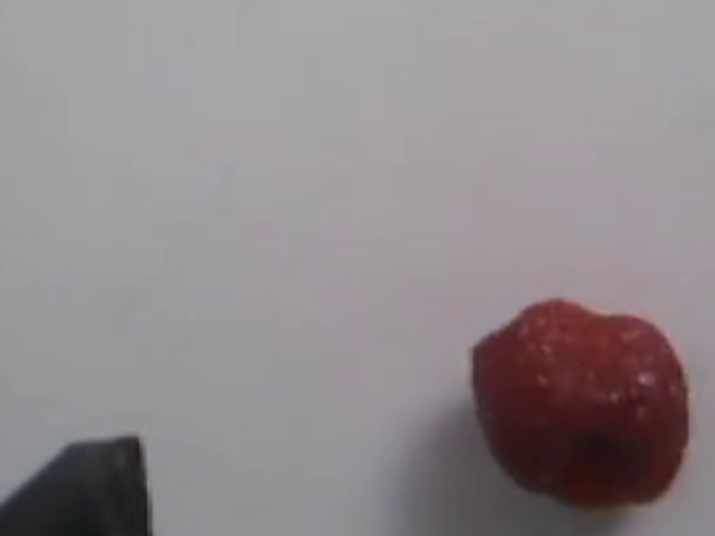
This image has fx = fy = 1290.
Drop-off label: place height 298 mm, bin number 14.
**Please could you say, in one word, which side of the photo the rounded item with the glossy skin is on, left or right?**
Right

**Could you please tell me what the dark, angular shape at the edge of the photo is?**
It appears to be the tip of one of the gripper's fingers.

**Depth estimate for the spot at (676, 290), please.**
About 16.1 centimeters.

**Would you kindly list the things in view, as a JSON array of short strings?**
["rounded red object with a glossy, wrinkled skin", "dark gripper fingertip", "plain pale surface"]

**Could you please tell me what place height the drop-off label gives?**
The label gives a place height of 298 mm.

**What is the true 3D distance from the spot at (676, 290) to the spot located at (582, 403)?**
Approximately 2.6 centimeters.

**From the camera's point of view, is the spot located at (582, 403) or the spot at (174, 387) farther away?**
It's the spot at (174, 387).

